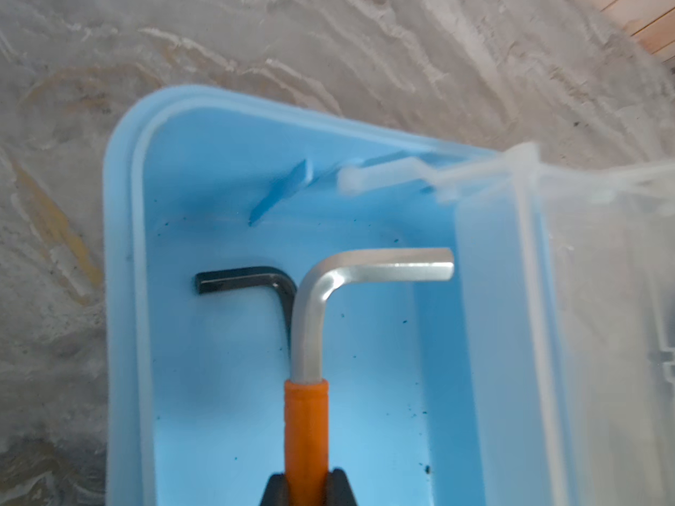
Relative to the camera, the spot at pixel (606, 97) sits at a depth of 0.386 m.
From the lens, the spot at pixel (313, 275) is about 0.096 m away.
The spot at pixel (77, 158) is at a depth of 0.133 m.
